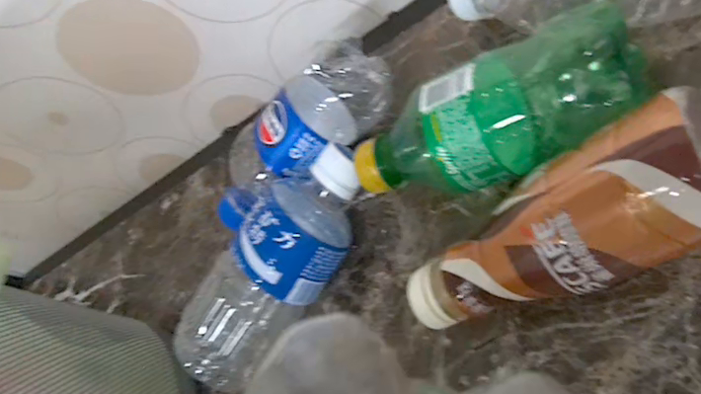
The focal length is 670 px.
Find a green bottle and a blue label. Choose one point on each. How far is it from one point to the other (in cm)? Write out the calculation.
Green bottle: pixel (501, 115), depth ≈ 31.4 cm
Blue label: pixel (290, 263), depth ≈ 39.2 cm
Offset across the image ≈ 13.1 cm
Depth offset = 39.2 - 31.4 = 7.8 cm
Total distance = √(offset across the image² + depth offset²) = √(13.1² + 7.8²) = 15.2 cm
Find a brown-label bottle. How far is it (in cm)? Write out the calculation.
Location: (646, 193)
Edges: (536, 172), (608, 287)
Span in pixels = √((608 - 536)² + (287 - 172)²) = 136 px
Real span ≈ 5.4 cm
Depth = focal length · real span / span in pixels = 670 · 5.4 / 136 = 26.6 cm
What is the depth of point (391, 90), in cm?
41.7
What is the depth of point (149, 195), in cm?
65.4
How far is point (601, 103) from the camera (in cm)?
29.3
